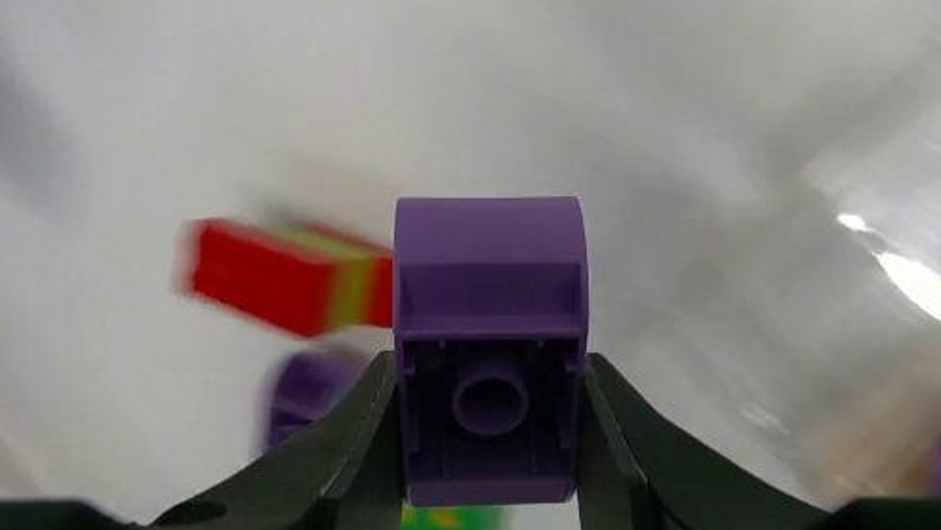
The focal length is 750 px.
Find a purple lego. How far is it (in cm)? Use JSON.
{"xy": [488, 269], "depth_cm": 12.6}
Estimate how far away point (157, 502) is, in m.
0.401
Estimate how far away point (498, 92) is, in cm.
30.7
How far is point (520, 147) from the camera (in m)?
0.307
